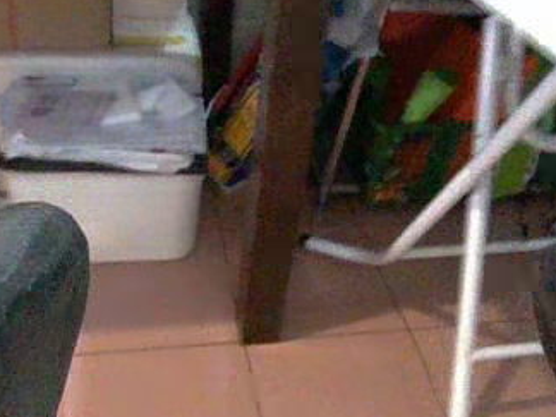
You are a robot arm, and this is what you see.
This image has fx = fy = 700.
(1) Relative to the camera, is point x=72, y=308 nearer than point x=14, y=71? Reply YES or NO.
Solution: YES.
(2) If I'm looking through this camera, how far away is point x=189, y=119?
Solution: 112.3 centimetres.
(3) Looking at this photo, is point x=501, y=67 or point x=138, y=181 farther from where the picture was taken?
Solution: Point x=138, y=181.
